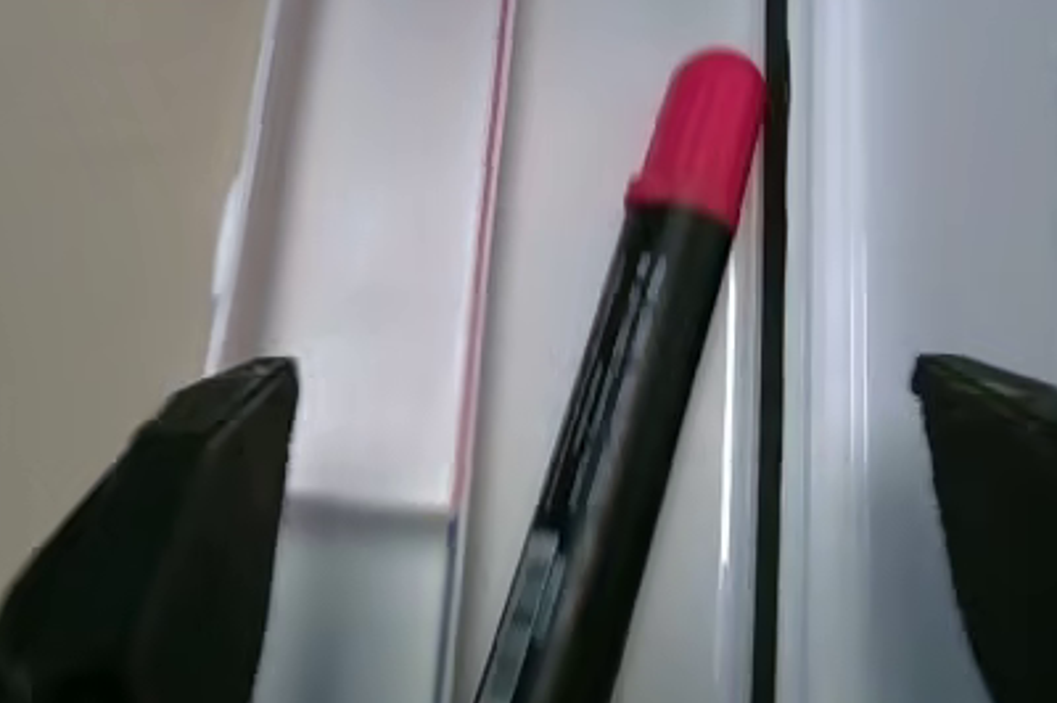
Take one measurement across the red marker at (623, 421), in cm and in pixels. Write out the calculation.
Physical span: about 1.7 cm
Opposite edges: (568, 406), (678, 436)
Apparent span = sqrt((678 - 568)^2 + (436 - 406)^2) = 114 px
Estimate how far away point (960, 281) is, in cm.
14.3
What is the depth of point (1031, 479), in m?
0.093
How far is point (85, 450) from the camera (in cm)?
15.3
